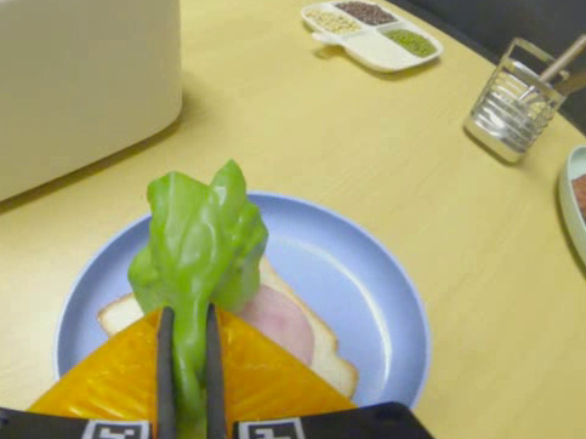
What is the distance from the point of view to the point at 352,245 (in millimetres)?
243

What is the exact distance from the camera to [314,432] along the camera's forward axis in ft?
0.241

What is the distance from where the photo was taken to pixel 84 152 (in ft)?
0.776

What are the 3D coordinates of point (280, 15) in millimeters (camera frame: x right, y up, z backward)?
(-3, 291, -440)

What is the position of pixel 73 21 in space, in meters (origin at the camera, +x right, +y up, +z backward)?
(-0.105, 0.112, -0.151)

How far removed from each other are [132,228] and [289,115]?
0.638 ft

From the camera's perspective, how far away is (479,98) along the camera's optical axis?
13.77 inches

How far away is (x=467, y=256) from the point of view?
30.1cm

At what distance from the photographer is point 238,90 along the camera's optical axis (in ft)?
1.132

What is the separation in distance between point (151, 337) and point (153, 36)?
0.190m

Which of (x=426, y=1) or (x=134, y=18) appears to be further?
(x=426, y=1)

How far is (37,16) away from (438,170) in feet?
1.087

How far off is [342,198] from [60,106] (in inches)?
8.39

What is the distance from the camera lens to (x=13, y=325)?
0.187 meters

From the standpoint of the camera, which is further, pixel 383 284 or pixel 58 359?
pixel 383 284

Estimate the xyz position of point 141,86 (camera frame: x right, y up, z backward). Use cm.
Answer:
(-9.5, 9.7, -22.7)

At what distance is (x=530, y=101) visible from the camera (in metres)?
0.308

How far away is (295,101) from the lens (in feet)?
1.156

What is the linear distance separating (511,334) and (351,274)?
0.161 m

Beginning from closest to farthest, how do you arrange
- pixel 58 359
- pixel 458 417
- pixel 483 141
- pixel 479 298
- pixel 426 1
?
pixel 58 359, pixel 458 417, pixel 479 298, pixel 483 141, pixel 426 1

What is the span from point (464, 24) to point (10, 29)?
2.130 feet

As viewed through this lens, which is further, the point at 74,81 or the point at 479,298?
the point at 479,298

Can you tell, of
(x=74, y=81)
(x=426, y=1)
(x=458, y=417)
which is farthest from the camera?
(x=426, y=1)
